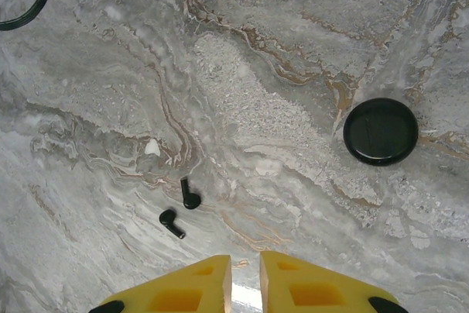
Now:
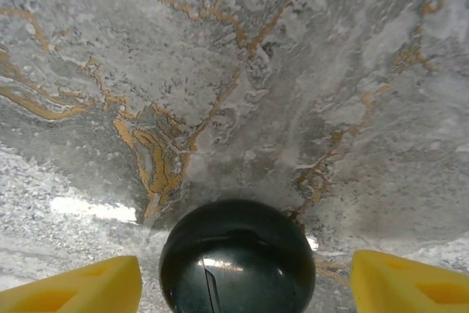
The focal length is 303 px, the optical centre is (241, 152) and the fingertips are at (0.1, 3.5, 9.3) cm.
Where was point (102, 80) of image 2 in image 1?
[322, 66]
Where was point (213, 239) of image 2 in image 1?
[368, 108]
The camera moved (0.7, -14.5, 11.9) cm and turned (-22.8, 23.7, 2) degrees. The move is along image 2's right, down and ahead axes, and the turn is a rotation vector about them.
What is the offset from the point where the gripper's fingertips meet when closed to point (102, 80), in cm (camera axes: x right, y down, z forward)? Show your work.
Same point in image 1: (322, 66)
Lens distortion: small
With the camera's turn undone = (322, 66) rotated by (22.8, -23.7, -2) degrees = (190, -88)
Parallax in y = -88 − 80 = -168 px
Pixels from centre = -88 − 152 = -240 px
Depth = (focal length × move down − pixels from centre × move ahead) ÷ parallax = (303 × (-14.5) − (-240) × 11.9) ÷ (-168) = (-4393.5 − (-2856)) ÷ (-168) = -1537.5 ÷ (-168) = 9.2 cm
Right of the camera = (x − centre x) × depth ÷ focal length = (102 − 241) × 9.2 ÷ 303 = -4.2 cm
Down from the camera = (y − centre y) × depth ÷ focal length = (80 − 152) × 9.2 ÷ 303 = -2.2 cm
From the fingertips = (right, down, depth) − fingertips = (-4.2, -2.2, 9.2) − (0.1, 3.5, 9.3) = (-4.3, -5.7, -0.1) cm
Between the fingers? no
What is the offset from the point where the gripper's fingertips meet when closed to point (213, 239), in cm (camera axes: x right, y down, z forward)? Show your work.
Same point in image 1: (368, 108)
Lens distortion: small
With the camera's turn undone = (368, 108) rotated by (22.8, -23.7, -2) degrees = (239, -25)
Parallax in y = -25 − 239 = -264 px
Pixels from centre = -25 − 152 = -177 px
Depth = (focal length × move down − pixels from centre × move ahead) ÷ parallax = (303 × (-14.5) − (-177) × 11.9) ÷ (-264) = (-4393.5 − (-2106.3)) ÷ (-264) = -2287.2 ÷ (-264) = 8.7 cm
Right of the camera = (x − centre x) × depth ÷ focal length = (213 − 241) × 8.7 ÷ 303 = -0.8 cm
Down from the camera = (y − centre y) × depth ÷ focal length = (239 − 152) × 8.7 ÷ 303 = 2.5 cm
From the fingertips = (right, down, depth) − fingertips = (-0.8, 2.5, 8.7) − (0.1, 3.5, 9.3) = (-0.9, -1.0, -0.6) cm
Between the fingers? maybe
